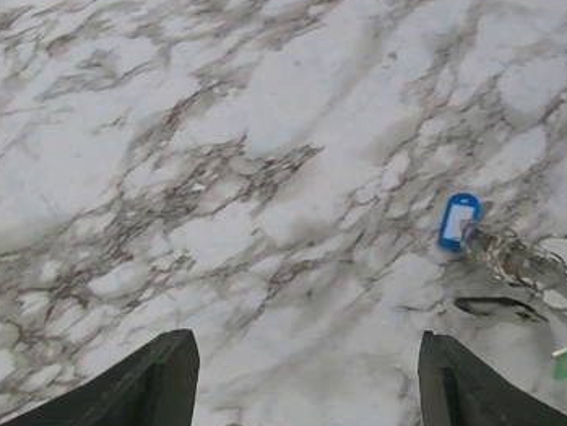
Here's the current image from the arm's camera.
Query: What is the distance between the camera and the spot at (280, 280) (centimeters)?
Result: 41.4
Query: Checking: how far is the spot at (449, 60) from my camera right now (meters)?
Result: 0.499
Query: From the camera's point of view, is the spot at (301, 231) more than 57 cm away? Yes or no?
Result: no
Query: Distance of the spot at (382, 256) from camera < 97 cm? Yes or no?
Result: yes
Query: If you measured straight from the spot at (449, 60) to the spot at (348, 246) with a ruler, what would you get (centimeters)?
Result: 18.1
